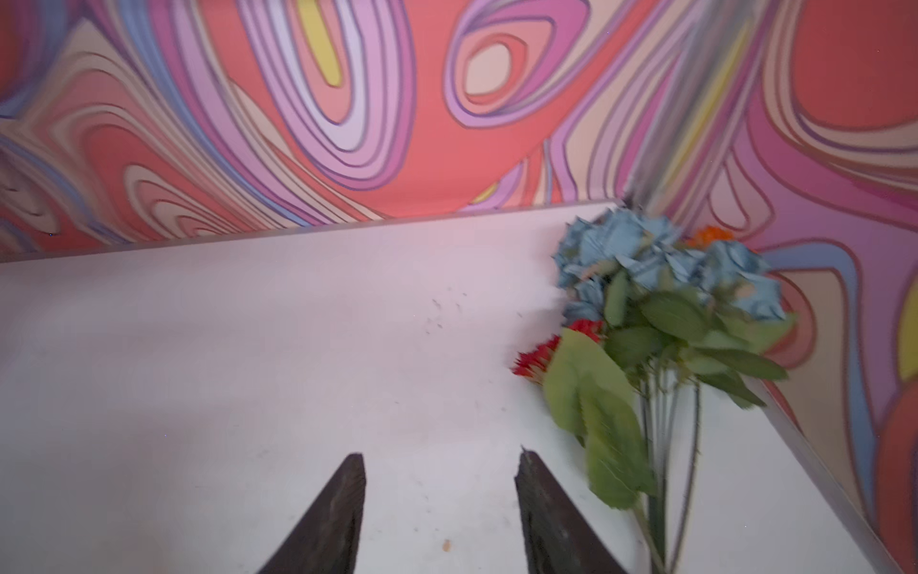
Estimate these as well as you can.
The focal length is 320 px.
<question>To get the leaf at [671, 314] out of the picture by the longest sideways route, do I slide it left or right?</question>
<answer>left</answer>
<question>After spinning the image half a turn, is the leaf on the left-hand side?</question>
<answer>yes</answer>
